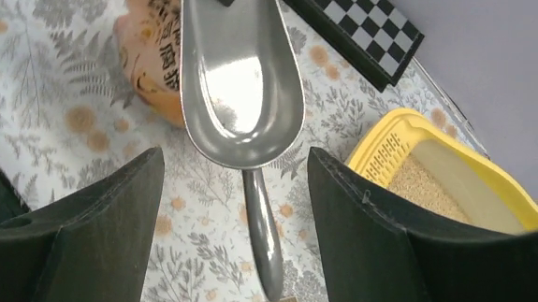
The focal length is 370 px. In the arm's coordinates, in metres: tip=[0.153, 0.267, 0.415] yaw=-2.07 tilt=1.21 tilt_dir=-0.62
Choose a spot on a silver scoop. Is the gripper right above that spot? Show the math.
Silver scoop: pixel (241, 88)
Going straight down, the gripper lands at: (145, 207)
Error right in the image ≈ 0.032 m
Error up in the image ≈ 0.065 m
Image right, in the arm's axes = (cos(yaw), sin(yaw)) = (cos(-2.07), sin(-2.07)) = (-0.479, -0.878)
Image up, in the arm's axes = (-sin(yaw), cos(yaw)) = (0.878, -0.479)
Move = error right · image right + error up · image up = 0.032 · (-0.479, -0.878) + 0.065 · (0.878, -0.479) = (0.042, -0.059) m
Goal = tip + move = (0.153, 0.267) + (0.042, -0.059) = (0.195, 0.208) m
Distance to move = √(0.042² + (-0.059)²) = 0.072 m
Lined up (within 0.02 m)? 0.072 ≥ 0.02, so no
